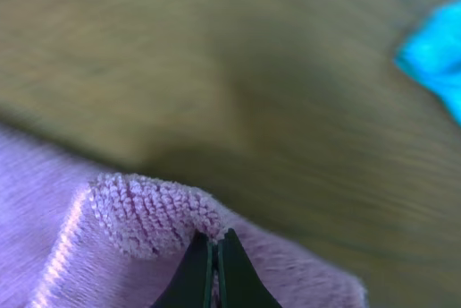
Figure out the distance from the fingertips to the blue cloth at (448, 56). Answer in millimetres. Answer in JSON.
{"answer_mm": 241}
